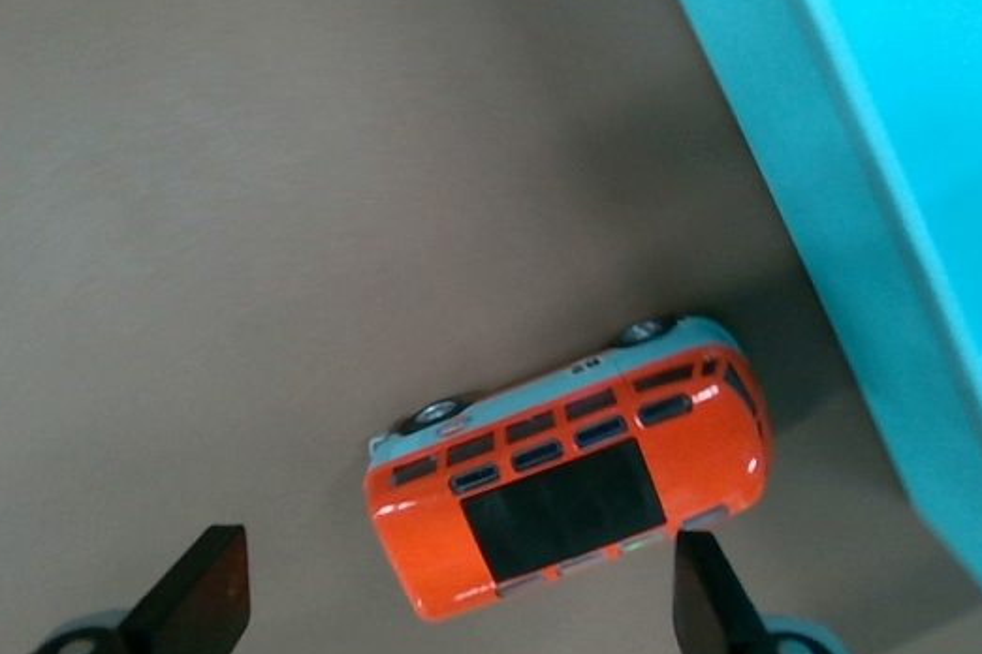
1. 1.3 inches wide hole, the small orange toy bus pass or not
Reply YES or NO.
NO
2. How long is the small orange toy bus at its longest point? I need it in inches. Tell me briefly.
close to 4.4 inches
